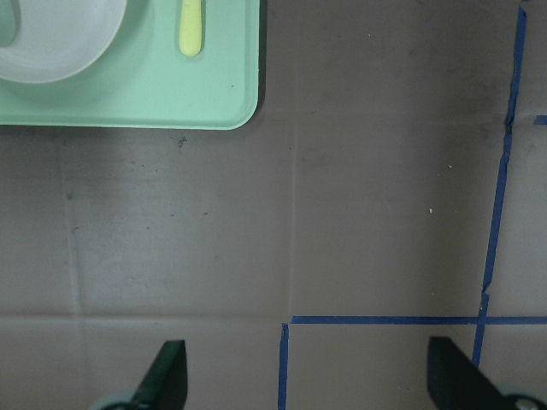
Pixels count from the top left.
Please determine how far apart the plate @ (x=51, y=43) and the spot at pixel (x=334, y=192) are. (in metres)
0.330 m

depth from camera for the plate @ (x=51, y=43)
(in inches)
It's roughly 15.7 in from the lens.

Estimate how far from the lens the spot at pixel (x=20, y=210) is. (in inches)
I'd say 17.3 in.

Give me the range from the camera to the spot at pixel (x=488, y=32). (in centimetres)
The camera is 40.8 cm from the spot at pixel (x=488, y=32).

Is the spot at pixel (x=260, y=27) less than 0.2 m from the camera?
Nope.

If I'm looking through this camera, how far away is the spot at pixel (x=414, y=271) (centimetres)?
Approximately 46.3 cm.

